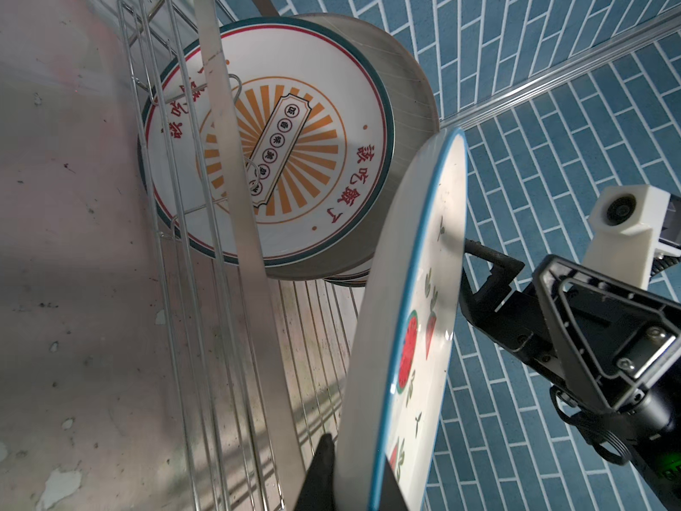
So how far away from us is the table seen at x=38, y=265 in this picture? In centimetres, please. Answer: Looks like 15.1 centimetres.
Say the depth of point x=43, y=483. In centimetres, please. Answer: I'd say 12.3 centimetres.
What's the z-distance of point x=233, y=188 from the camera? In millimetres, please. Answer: Approximately 142 millimetres.
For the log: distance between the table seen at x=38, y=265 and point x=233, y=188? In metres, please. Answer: It's about 0.109 metres.
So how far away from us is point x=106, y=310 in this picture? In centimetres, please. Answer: 17.1 centimetres from the camera.
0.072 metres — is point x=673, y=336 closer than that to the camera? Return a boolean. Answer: False
